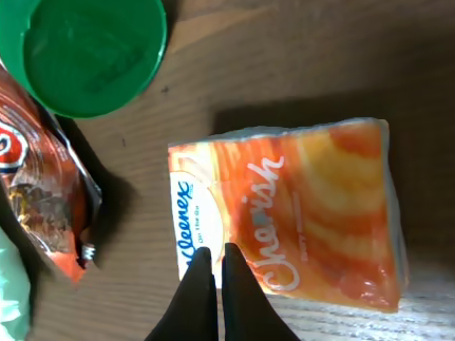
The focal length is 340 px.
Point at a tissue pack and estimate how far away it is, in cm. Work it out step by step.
Pixel: (298, 214)
Endpoints: (279, 128), (294, 296)
Span in the image = sqrt((294 - 279)^2 + (296 - 128)^2) = 169 px
Physical span ≈ 5.0 cm
Depth = focal length * physical span / span in the image = 340 * 5.0 / 169 = 10.1 cm
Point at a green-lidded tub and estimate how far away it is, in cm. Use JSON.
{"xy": [80, 34], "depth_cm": 12.9}
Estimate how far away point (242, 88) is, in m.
0.143
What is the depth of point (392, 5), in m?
0.112
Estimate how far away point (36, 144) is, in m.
0.192
